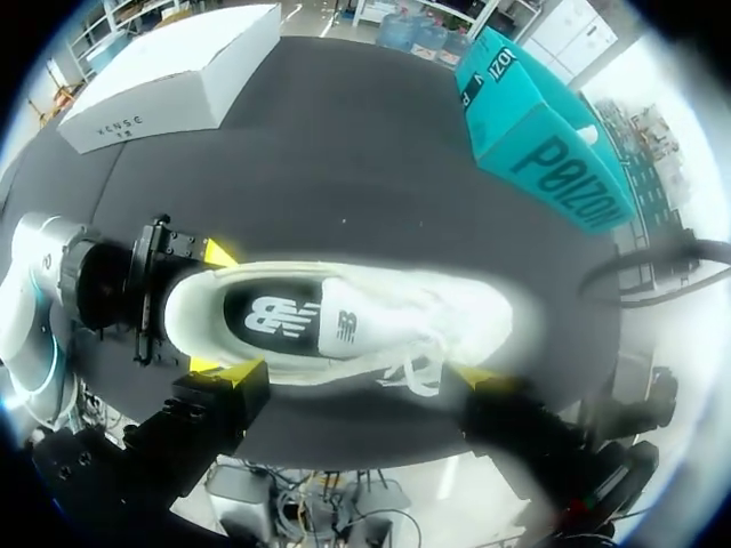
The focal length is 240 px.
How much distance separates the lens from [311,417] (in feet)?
0.68

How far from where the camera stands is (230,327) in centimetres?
17.0

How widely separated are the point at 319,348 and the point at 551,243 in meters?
0.41

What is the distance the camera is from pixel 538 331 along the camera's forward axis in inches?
11.08

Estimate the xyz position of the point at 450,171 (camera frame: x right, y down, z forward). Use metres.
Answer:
(0.126, -0.143, 0.289)

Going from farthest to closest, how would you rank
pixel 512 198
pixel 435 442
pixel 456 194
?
pixel 512 198
pixel 456 194
pixel 435 442

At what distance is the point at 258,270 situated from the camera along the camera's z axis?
0.476ft

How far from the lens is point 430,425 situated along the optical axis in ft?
0.75

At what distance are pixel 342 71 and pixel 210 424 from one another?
45.4 centimetres

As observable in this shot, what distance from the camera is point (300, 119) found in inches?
10.21

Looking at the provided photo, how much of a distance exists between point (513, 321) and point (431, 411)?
0.531 feet

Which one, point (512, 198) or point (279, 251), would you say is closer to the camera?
point (279, 251)

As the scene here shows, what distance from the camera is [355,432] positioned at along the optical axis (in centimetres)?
21.2

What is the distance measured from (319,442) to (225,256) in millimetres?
202

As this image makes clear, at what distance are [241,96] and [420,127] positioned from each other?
27.0 centimetres

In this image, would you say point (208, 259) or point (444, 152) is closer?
point (208, 259)

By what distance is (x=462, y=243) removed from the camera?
27.2 centimetres

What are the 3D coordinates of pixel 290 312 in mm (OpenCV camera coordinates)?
(-52, 27, 180)

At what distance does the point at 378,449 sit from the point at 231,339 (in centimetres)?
19.0

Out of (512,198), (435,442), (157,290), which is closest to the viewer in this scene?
(157,290)

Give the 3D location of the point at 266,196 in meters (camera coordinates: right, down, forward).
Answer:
(-0.097, -0.085, 0.235)

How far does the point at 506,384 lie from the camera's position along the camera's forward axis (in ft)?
0.23
